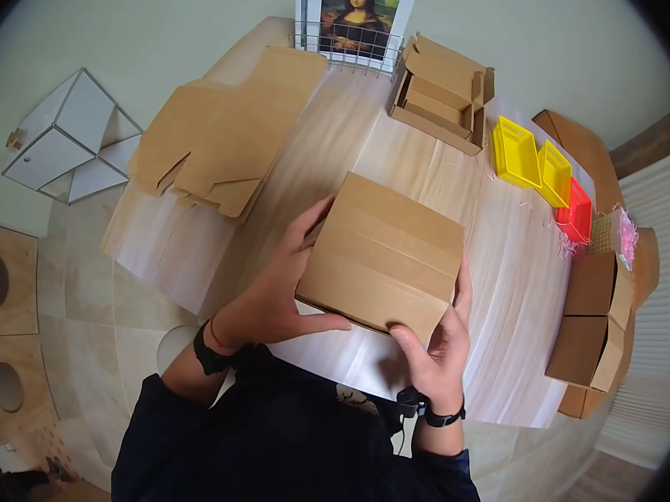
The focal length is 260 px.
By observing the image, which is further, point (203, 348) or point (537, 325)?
point (537, 325)

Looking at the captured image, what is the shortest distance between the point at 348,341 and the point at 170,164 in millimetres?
441

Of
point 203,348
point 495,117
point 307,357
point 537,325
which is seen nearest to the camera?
point 203,348

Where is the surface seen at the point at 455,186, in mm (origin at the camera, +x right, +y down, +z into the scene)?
(239, -128, 463)

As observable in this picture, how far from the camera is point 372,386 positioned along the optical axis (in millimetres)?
394

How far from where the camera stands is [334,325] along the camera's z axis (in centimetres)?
25.1

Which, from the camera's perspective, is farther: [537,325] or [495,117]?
[495,117]

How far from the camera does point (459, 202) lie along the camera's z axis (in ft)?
1.504

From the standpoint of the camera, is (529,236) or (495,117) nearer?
(529,236)

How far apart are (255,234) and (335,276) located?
218 mm

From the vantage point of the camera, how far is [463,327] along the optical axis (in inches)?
9.52

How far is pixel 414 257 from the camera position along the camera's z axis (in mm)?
256

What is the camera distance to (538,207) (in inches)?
18.62

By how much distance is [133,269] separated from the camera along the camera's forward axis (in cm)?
39.1

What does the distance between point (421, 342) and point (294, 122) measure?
0.431m

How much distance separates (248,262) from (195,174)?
180mm

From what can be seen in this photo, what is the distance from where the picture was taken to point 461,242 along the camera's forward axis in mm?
266

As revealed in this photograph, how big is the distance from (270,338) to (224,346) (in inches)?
2.34

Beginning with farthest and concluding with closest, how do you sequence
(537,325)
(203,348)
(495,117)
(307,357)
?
(495,117)
(537,325)
(307,357)
(203,348)

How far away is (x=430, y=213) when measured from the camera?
0.267m

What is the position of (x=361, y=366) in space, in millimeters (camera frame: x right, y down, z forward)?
(44, 191, 399)

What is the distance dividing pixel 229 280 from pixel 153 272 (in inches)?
6.31

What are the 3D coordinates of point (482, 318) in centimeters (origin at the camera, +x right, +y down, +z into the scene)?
(28.1, 12.7, 42.4)
